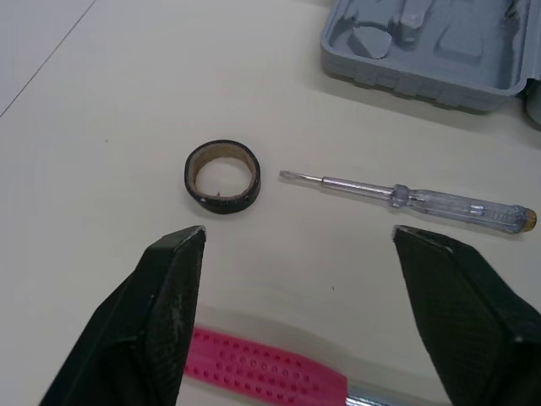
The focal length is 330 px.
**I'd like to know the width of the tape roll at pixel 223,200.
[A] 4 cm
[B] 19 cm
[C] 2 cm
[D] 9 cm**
A

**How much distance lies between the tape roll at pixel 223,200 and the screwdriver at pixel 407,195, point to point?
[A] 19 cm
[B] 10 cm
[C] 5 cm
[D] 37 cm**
B

